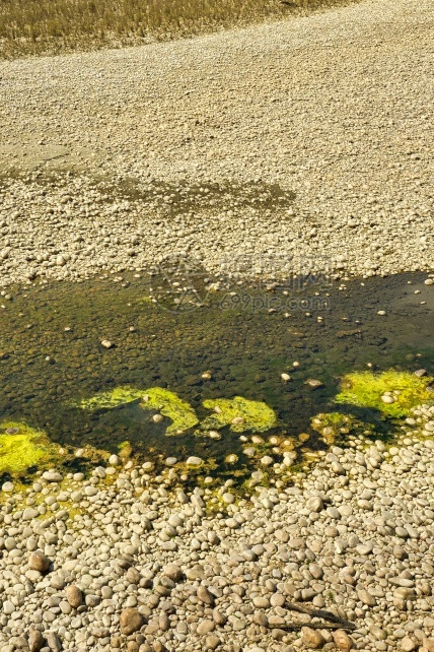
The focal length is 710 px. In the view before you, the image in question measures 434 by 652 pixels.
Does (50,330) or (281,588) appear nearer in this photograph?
(281,588)

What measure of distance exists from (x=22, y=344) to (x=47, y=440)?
2.16 meters

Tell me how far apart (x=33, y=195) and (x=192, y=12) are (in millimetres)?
14941

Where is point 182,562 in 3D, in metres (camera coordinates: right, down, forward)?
(-0.34, 2.28, 7.08)

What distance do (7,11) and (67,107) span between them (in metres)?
12.5

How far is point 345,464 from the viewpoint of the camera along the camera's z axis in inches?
325

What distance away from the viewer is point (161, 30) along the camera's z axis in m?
24.6

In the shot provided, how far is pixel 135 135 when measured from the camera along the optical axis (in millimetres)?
17159

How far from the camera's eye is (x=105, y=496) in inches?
311

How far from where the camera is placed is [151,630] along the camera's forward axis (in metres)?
6.45

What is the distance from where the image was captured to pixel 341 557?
709cm

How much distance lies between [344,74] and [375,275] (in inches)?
388

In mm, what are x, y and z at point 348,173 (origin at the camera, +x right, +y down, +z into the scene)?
(2864, -3329, 15253)

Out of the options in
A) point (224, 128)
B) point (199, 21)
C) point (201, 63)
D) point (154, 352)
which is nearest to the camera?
point (154, 352)

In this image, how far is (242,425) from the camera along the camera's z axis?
891 cm

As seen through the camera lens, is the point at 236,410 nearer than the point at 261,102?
Yes

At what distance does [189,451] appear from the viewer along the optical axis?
8.56 metres

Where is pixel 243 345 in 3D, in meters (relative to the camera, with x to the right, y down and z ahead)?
(0.39, 0.28, 10.36)

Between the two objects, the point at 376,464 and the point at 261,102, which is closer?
the point at 376,464

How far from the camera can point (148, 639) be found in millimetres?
6367

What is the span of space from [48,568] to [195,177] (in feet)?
33.0

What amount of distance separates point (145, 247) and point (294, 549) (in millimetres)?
7132

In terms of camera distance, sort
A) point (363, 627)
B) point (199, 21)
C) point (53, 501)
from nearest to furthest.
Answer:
point (363, 627), point (53, 501), point (199, 21)
